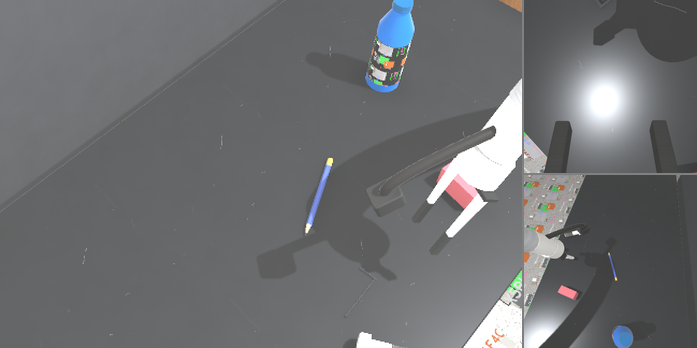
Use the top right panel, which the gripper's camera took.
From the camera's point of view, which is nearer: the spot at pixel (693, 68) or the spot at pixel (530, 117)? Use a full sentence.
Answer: Between the spot at pixel (693, 68) and the spot at pixel (530, 117), the one more in the foreground is the spot at pixel (693, 68).
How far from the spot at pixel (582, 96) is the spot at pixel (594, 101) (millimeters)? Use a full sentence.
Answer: Between the spot at pixel (594, 101) and the spot at pixel (582, 96), the distance is 13 millimetres.
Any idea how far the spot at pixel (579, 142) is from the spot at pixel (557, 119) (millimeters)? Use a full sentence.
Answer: The actual distance between the spot at pixel (579, 142) and the spot at pixel (557, 119) is close to 35 millimetres.
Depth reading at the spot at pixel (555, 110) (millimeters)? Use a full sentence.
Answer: From the viewpoint of this photo, the spot at pixel (555, 110) is 194 millimetres away.
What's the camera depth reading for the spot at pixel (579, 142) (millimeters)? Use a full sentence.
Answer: Along the camera's viewing axis, the spot at pixel (579, 142) is 207 millimetres out.
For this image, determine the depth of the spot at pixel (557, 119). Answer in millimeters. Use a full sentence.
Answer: Seen from the camera, the spot at pixel (557, 119) lies at a depth of 198 millimetres.
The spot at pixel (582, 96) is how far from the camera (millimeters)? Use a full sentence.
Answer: The spot at pixel (582, 96) sits 184 millimetres from the camera.
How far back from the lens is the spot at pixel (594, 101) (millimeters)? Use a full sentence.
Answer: The distance between the lens and the spot at pixel (594, 101) is 185 millimetres.
